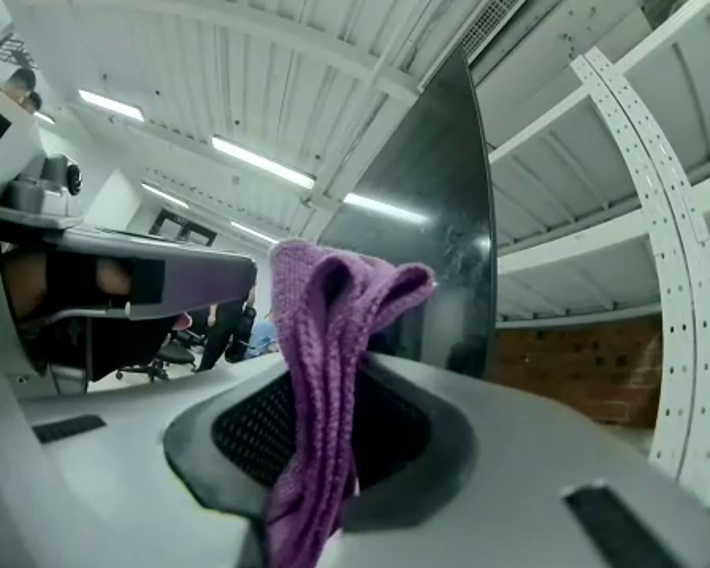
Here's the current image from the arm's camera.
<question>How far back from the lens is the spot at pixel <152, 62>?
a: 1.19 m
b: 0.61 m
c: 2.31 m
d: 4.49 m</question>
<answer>a</answer>
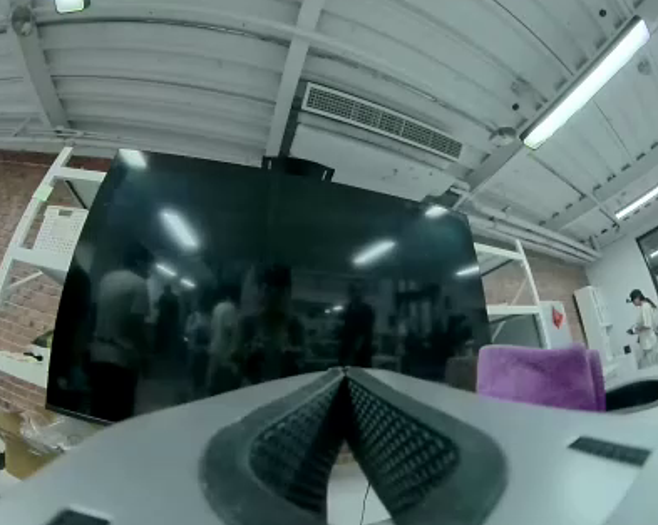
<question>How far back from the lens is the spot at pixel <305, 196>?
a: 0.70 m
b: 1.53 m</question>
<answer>a</answer>
